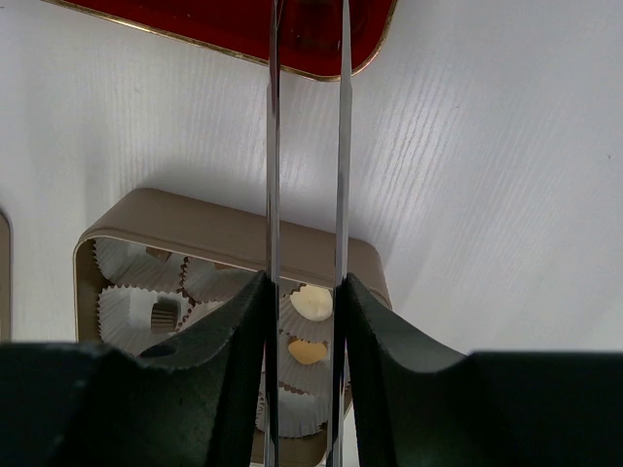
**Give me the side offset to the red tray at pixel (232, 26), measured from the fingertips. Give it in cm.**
4.0 cm left

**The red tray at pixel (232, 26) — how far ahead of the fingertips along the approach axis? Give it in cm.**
~12.8 cm

